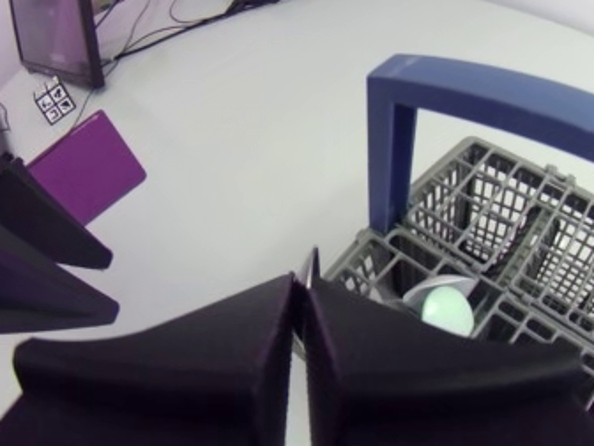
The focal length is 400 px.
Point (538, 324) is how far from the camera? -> It's 13.7 cm away.
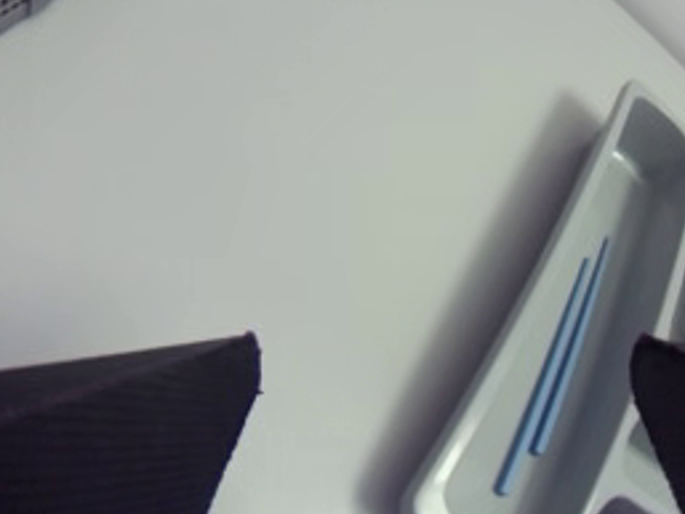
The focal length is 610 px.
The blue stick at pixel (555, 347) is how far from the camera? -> It's 34.4 cm away.
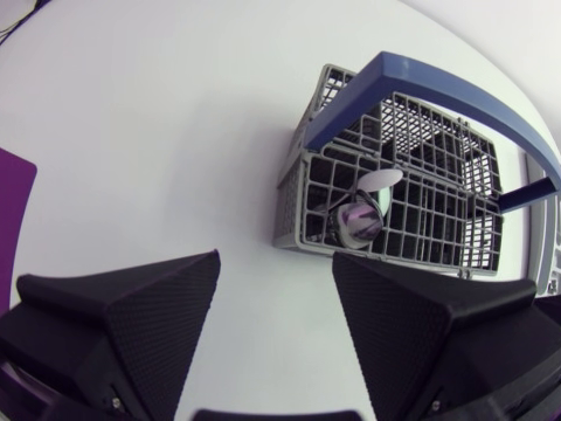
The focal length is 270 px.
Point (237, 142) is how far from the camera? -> It's 29.1 cm away.
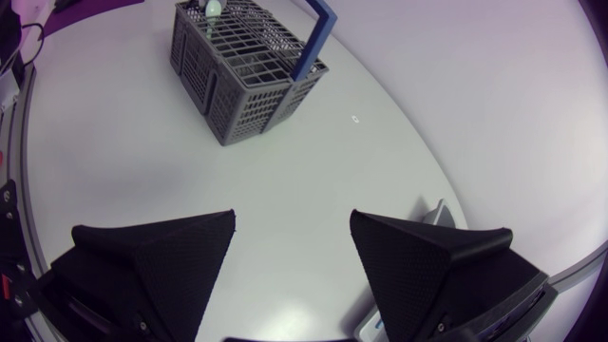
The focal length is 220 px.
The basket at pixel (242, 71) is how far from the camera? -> It's 21.4 cm away.
